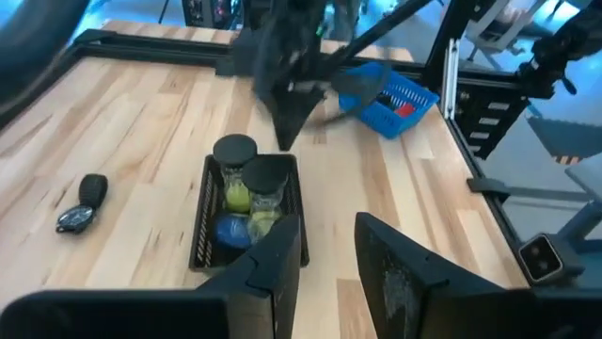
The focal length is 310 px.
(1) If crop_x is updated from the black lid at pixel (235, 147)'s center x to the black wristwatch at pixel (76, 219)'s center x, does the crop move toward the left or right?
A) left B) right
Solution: A
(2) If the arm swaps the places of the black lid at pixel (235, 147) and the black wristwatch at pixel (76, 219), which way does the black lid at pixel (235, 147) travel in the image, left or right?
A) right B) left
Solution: B
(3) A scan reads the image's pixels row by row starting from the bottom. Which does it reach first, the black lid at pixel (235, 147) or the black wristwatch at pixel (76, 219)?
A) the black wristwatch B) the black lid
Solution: A
